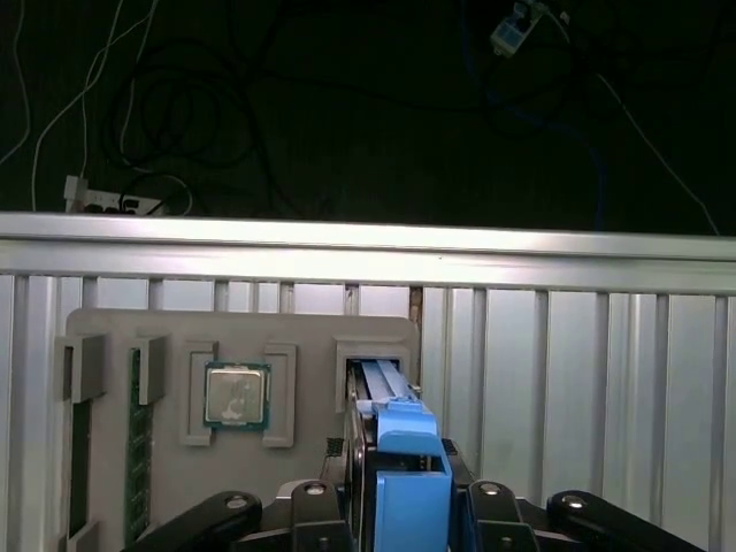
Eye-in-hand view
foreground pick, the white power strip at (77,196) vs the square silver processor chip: the square silver processor chip
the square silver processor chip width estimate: 0.033 m
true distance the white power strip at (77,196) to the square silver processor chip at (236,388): 1.061 m
